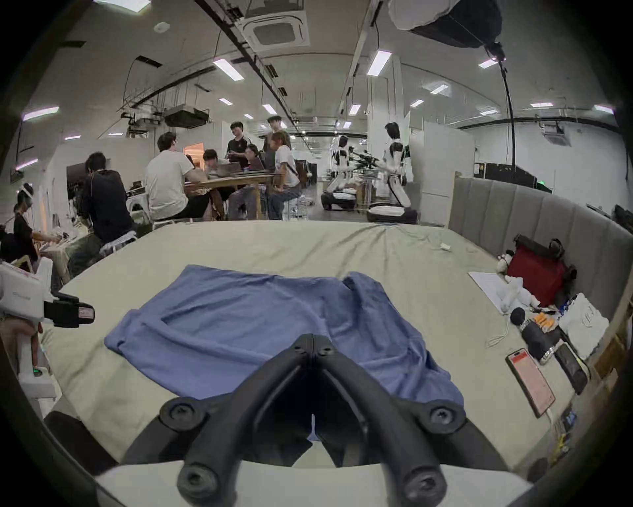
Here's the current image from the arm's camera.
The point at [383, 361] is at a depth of 24.7 cm.
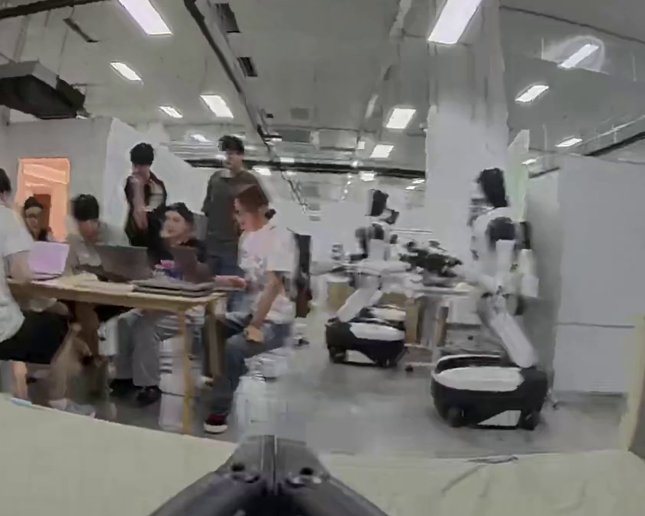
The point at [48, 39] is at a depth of 605.2 cm.
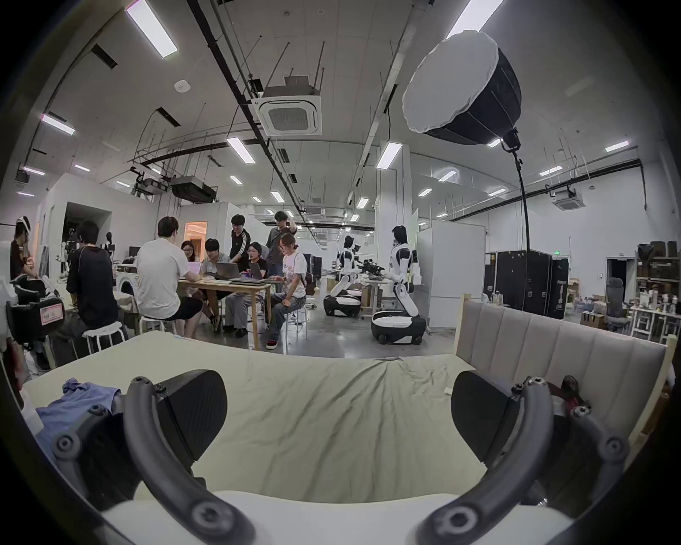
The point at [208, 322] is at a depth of 257.4 cm.
